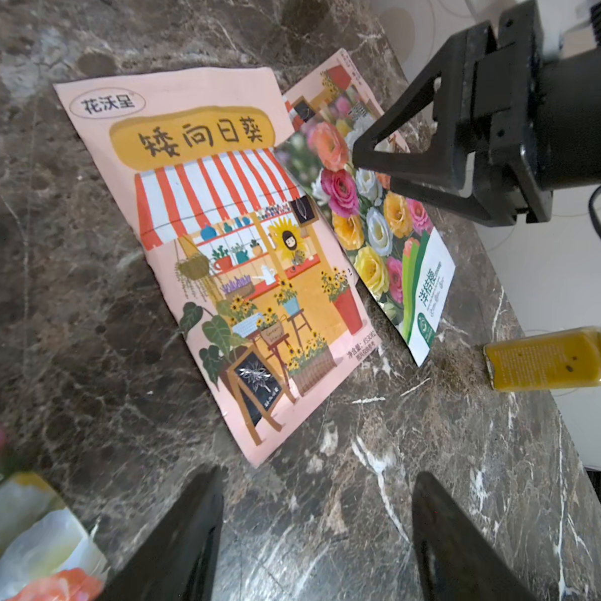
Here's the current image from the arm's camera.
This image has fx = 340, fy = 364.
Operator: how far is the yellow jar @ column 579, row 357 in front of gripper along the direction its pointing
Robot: About 0.153 m.
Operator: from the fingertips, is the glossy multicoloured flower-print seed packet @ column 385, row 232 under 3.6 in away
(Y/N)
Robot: N
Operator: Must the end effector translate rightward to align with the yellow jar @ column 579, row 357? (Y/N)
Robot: Y
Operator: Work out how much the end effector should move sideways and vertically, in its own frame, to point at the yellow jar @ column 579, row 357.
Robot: Right 0.209 m / down 0.069 m.
